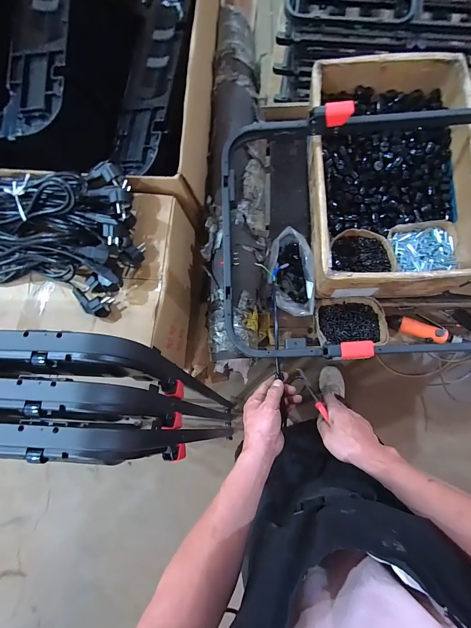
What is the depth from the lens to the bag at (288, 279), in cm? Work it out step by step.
Edge pixels: (289, 226), (292, 315)
Real size across the view: about 23.0 cm
Size in the image = sqrt((292 - 289)^2 + (315 - 226)^2) = 89 px
Focal length: about 300 px
Distance from the camera = focal length * real size / size in the image = 300 * 23.0 / 89 = 77.5 cm
